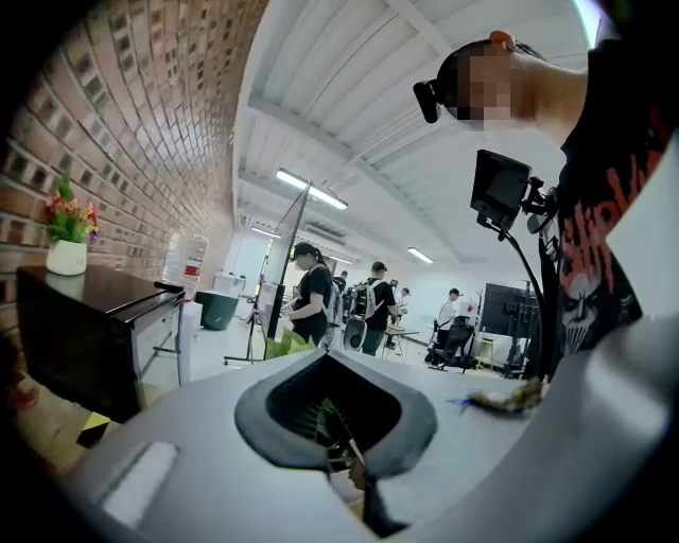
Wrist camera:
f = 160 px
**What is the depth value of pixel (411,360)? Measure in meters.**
3.08 meters

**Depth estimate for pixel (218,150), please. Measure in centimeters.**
106 centimeters

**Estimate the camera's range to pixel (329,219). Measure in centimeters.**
363 centimeters

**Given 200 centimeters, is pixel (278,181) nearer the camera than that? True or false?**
False

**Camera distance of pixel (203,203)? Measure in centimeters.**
130 centimeters

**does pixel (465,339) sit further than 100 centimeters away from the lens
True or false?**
True

